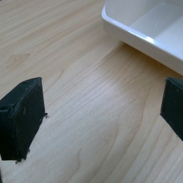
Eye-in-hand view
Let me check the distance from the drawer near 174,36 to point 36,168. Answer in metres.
Roughly 0.249 m.

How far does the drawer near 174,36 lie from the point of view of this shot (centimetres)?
Roughly 24.1 cm.

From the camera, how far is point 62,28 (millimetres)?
Roughly 275 mm.

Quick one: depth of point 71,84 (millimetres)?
Roughly 209 mm.

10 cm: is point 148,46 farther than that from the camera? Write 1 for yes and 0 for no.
1

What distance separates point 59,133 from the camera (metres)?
Roughly 0.175 m.

